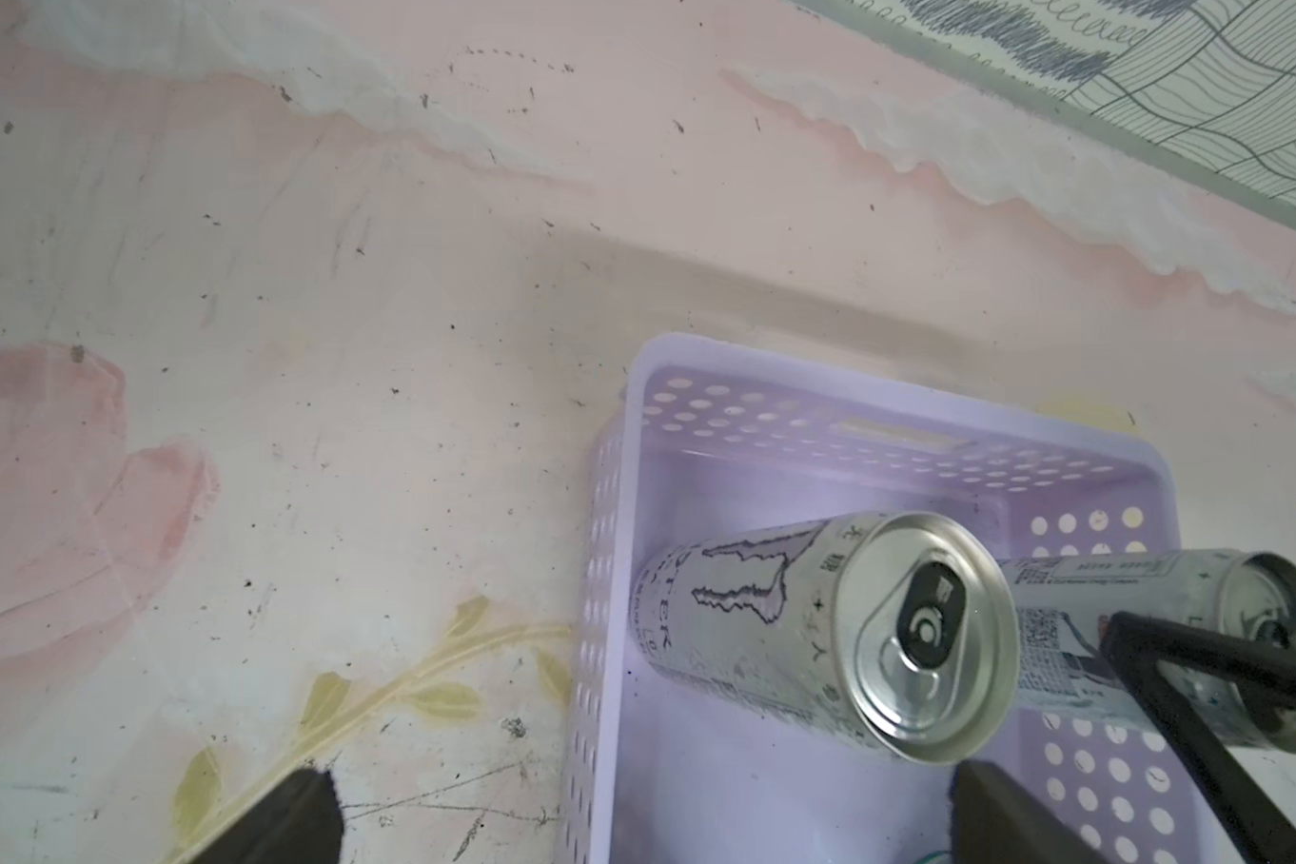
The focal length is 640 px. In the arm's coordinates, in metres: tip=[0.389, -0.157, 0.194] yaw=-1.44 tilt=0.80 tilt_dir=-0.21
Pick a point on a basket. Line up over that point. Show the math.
Basket: pixel (791, 821)
Where the gripper would land: (501, 698)
Error right in the image: about 0.129 m
Error up in the image: about -0.052 m
Image right, in the arm's axes = (cos(yaw), sin(yaw)) = (cos(-1.44), sin(-1.44)) = (0.130, -0.991)
Image up, in the arm's axes = (-sin(yaw), cos(yaw)) = (0.991, 0.130)
Move = error right * image right + error up * image up = 0.129 * (0.130, -0.991) + (-0.052) * (0.991, 0.130) = (-0.035, -0.135) m
Target = tip + move = (0.389, -0.157) + (-0.035, -0.135) = (0.354, -0.292) m
Distance to move = sqrt((-0.035)^2 + (-0.135)^2) = 0.139 m
Lined up to begin with (within 0.02 m)? 0.139 >= 0.02, so no
